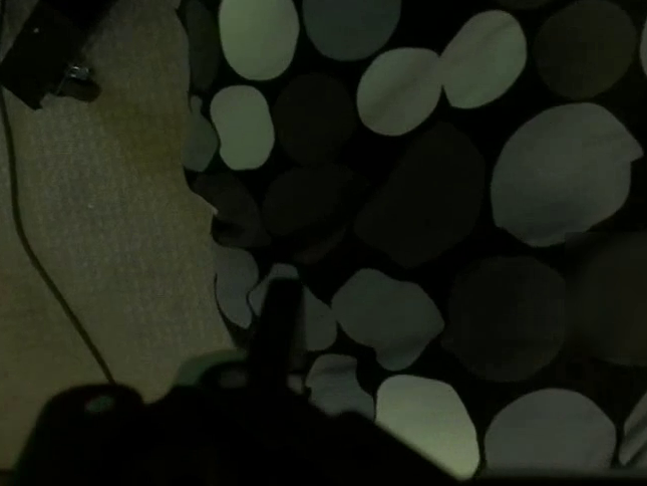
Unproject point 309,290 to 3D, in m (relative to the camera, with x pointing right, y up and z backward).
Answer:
(-0.009, -0.031, -0.484)

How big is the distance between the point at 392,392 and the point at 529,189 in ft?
0.550

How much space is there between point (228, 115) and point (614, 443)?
0.998 feet

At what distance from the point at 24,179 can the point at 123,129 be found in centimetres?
19.8

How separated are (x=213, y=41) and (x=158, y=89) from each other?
2.620 feet

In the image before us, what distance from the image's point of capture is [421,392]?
0.471 m

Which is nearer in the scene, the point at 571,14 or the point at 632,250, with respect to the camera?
the point at 571,14

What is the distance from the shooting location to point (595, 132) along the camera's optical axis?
0.389m

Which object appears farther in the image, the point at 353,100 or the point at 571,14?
the point at 353,100

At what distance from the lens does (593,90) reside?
383 millimetres

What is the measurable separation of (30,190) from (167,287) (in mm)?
280

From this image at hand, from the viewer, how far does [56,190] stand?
1.268 m

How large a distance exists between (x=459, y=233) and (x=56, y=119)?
3.237 feet

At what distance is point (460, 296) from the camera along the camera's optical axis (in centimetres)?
43.6

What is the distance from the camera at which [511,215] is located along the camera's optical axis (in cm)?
40.9

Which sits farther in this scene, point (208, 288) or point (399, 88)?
point (208, 288)

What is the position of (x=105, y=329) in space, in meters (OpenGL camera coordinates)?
(-0.383, -0.153, -1.327)

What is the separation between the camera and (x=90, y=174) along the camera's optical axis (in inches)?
49.38

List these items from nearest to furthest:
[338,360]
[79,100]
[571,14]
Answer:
1. [571,14]
2. [338,360]
3. [79,100]

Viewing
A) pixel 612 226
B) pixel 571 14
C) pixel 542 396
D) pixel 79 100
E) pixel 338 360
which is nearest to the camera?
pixel 571 14

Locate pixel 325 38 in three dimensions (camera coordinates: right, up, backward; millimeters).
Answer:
(1, 114, -408)

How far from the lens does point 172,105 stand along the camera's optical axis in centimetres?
120.7

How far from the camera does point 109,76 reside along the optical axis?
1.206 meters
